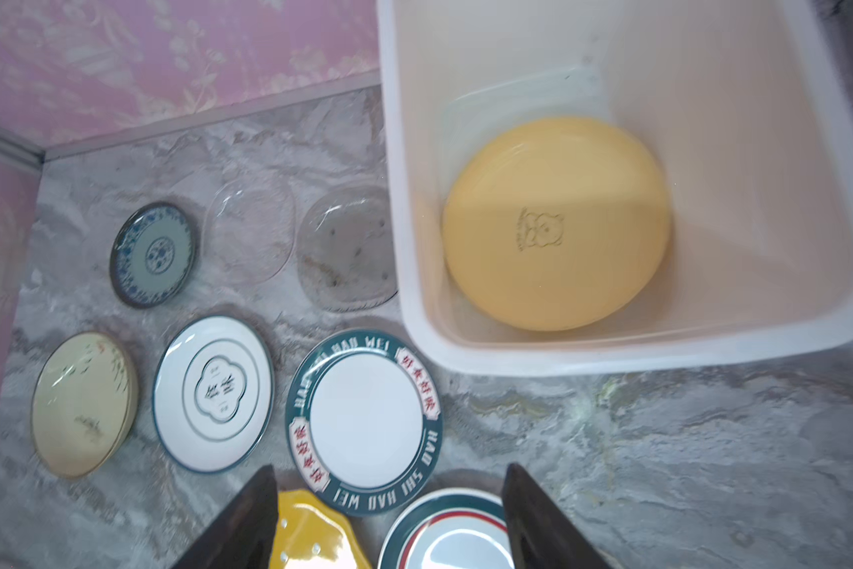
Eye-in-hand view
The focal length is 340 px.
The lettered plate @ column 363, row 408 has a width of 7.0in.
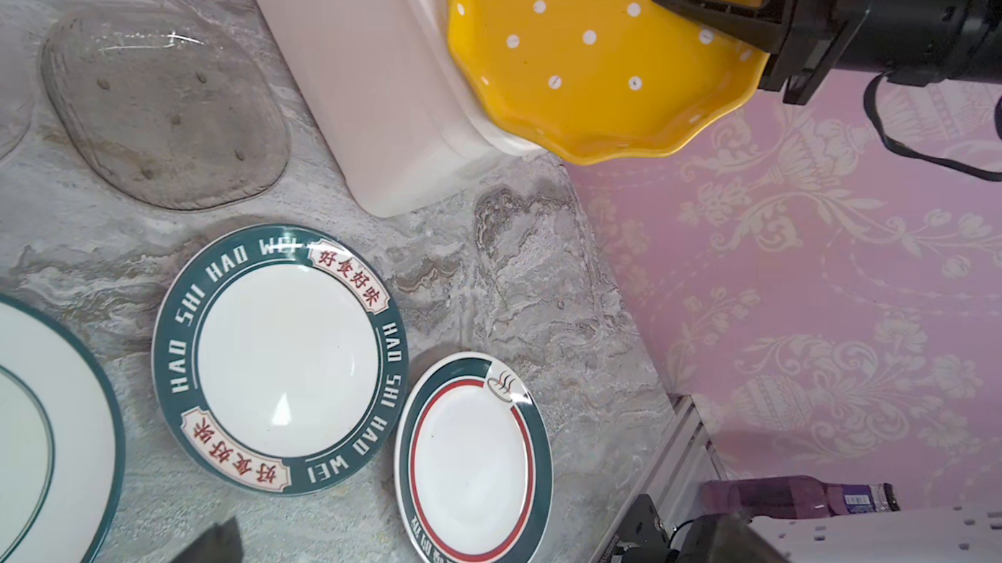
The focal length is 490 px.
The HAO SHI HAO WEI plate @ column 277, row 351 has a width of 7.0in.
